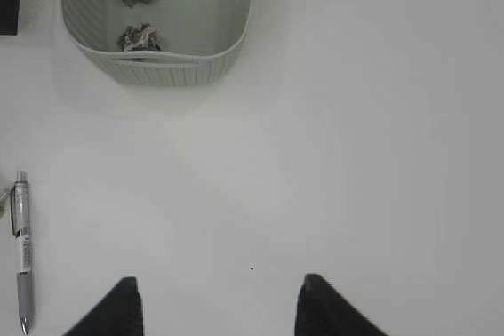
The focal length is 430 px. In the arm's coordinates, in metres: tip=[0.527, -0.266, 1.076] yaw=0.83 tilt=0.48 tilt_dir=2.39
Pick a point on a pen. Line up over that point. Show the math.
Pen: pixel (20, 193)
Where the gripper would land: (211, 240)
Error right in the image: about -0.178 m
Error up in the image: about 0.045 m
Image right, in the arm's axes = (cos(yaw), sin(yaw)) = (cos(0.83), sin(0.83)) = (0.675, 0.738)
Image up, in the arm's axes = (-sin(yaw), cos(yaw)) = (-0.738, 0.675)
Move = error right * image right + error up * image up = -0.178 * (0.675, 0.738) + 0.045 * (-0.738, 0.675) = (-0.153, -0.101) m
Goal = tip + move = (0.527, -0.266) + (-0.153, -0.101) = (0.374, -0.367) m
Length of the move = sqrt((-0.153)^2 + (-0.101)^2) = 0.183 m
Lined up before moving (within 0.02 m)? 0.183 >= 0.02, so no
